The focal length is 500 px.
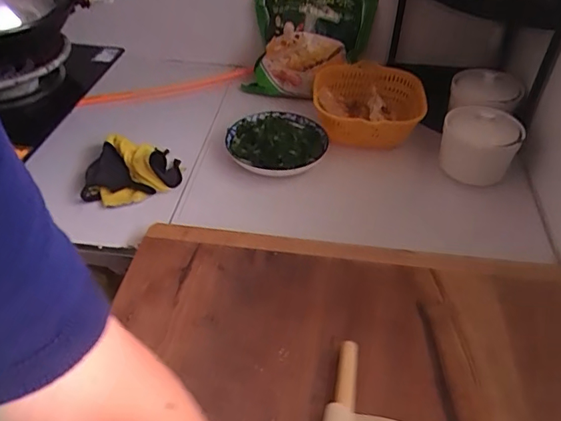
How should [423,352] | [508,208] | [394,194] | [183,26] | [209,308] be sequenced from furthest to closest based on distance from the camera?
1. [183,26]
2. [394,194]
3. [508,208]
4. [209,308]
5. [423,352]

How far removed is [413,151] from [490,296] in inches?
12.83

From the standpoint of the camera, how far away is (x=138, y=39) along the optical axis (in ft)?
3.583

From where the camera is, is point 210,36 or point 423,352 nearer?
point 423,352

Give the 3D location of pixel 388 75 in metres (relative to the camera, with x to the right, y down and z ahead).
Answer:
(0.216, -0.270, 0.996)

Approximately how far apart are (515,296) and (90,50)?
0.875 meters

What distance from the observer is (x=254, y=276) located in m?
0.669

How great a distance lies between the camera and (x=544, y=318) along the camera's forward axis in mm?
618

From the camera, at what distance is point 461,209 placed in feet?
3.052

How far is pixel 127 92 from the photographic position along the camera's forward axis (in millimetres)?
1133

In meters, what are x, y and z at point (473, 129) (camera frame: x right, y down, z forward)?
(0.318, -0.134, 0.822)

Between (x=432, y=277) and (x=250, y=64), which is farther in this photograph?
(x=250, y=64)

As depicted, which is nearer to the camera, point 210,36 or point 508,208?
point 508,208

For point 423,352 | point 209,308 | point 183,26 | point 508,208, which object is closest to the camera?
point 423,352

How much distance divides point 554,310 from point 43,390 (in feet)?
1.976

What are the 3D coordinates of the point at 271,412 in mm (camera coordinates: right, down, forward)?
(-9, 211, 521)

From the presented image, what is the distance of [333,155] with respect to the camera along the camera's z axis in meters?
0.991

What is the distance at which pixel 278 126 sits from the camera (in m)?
0.858

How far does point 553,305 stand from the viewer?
63.1cm

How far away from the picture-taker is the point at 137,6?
1062 millimetres

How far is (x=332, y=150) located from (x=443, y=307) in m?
0.434

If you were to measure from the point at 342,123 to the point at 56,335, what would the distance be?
2.345 feet

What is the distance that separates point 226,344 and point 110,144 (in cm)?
44.1
